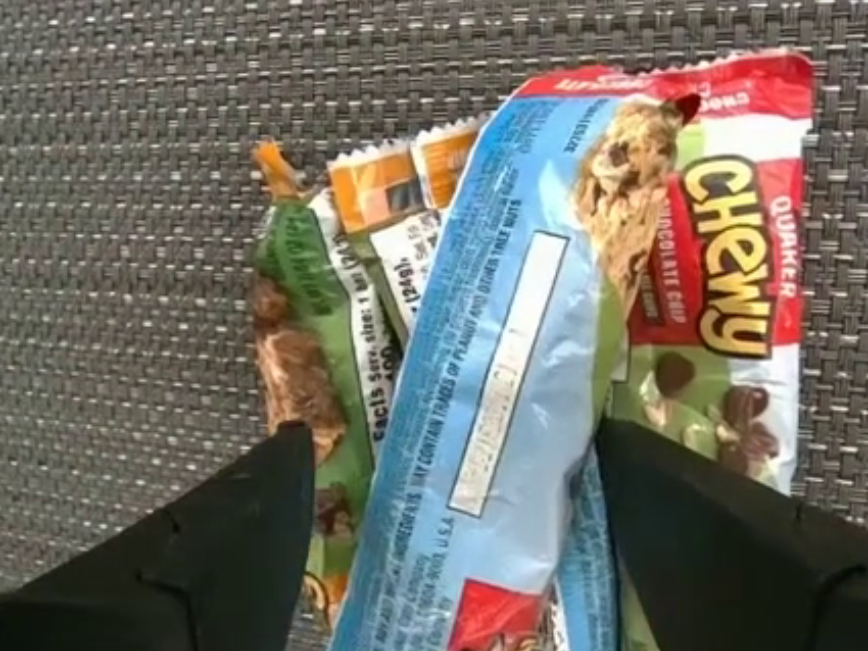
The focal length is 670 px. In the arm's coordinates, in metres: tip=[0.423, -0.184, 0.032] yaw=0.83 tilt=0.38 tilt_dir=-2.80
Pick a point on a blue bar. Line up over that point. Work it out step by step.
Blue bar: at (489, 388)
Where the gripper would land: (474, 453)
Offset right in the image ≈ 0.003 m
Offset up in the image ≈ 0.013 m
Image right, in the arm's axes = (cos(yaw), sin(yaw)) = (cos(0.83), sin(0.83)) = (0.675, 0.738)
Image up, in the arm's axes = (-sin(yaw), cos(yaw)) = (-0.738, 0.675)
Move = offset right · image right + offset up · image up = 0.003 · (0.675, 0.738) + 0.013 · (-0.738, 0.675) = (-0.008, 0.011) m
Goal = tip + move = (0.423, -0.184) + (-0.008, 0.011) = (0.415, -0.173) m
Distance to move = √((-0.008)² + 0.011²) = 0.014 m
Lined up before moving (within 0.02 m)? 0.014 < 0.02, so yes
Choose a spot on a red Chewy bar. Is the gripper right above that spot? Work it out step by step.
Red Chewy bar: at (721, 245)
Where the gripper would land: (474, 453)
Offset right in the image ≈ 0.036 m
Offset up in the image ≈ 0.033 m
Image right, in the arm's axes = (cos(yaw), sin(yaw)) = (cos(0.83), sin(0.83)) = (0.675, 0.738)
Image up, in the arm's axes = (-sin(yaw), cos(yaw)) = (-0.738, 0.675)
Move = offset right · image right + offset up · image up = 0.036 · (0.675, 0.738) + 0.033 · (-0.738, 0.675) = (0.000, 0.049) m
Goal = tip + move = (0.423, -0.184) + (0.000, 0.049) = (0.423, -0.135) m
Distance to move = √(0.000² + 0.049²) = 0.049 m
Lined up (within 0.02 m)? 0.049 ≥ 0.02, so no
